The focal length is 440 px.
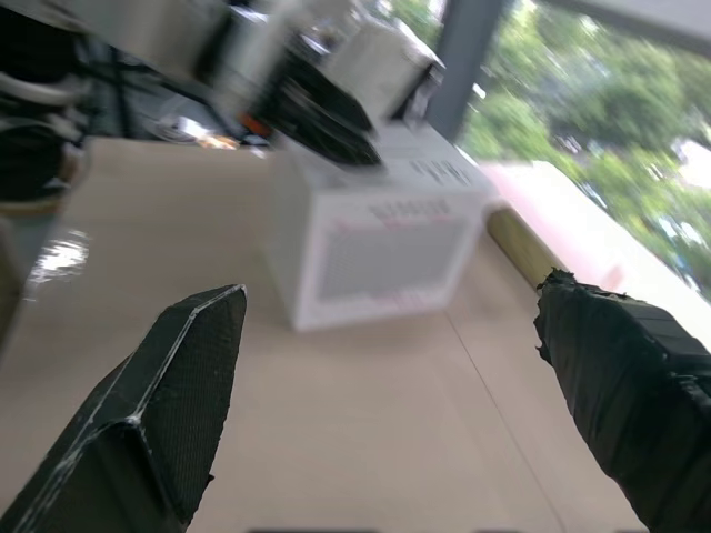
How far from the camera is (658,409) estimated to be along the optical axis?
0.06 m

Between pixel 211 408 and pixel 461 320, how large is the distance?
16.42 inches

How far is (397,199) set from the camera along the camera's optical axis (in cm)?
33.7

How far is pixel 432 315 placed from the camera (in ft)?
1.52

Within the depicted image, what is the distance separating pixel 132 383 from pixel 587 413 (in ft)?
0.26

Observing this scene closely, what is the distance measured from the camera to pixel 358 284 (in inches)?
15.27

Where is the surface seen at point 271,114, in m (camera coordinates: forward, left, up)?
(0.259, 0.043, 0.087)

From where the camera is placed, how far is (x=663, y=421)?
0.208 feet

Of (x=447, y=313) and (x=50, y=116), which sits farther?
(x=447, y=313)

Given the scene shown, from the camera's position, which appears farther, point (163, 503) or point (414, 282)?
point (414, 282)

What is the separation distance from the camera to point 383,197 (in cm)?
33.1

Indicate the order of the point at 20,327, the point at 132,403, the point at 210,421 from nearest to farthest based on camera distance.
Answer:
the point at 132,403 < the point at 210,421 < the point at 20,327

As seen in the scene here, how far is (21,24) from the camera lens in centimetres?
25.5

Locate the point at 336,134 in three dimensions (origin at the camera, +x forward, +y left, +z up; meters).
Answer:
(0.292, 0.005, 0.085)

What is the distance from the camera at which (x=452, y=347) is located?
1.431ft

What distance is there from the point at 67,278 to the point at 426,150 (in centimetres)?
36.1

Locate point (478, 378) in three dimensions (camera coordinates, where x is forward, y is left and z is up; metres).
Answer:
(0.411, -0.128, -0.112)

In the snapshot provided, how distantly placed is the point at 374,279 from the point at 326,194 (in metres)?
0.11

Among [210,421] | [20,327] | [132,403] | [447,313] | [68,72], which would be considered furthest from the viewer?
[447,313]

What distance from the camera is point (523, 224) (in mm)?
575

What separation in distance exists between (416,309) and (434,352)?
0.05 metres

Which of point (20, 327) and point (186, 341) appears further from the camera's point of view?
point (20, 327)
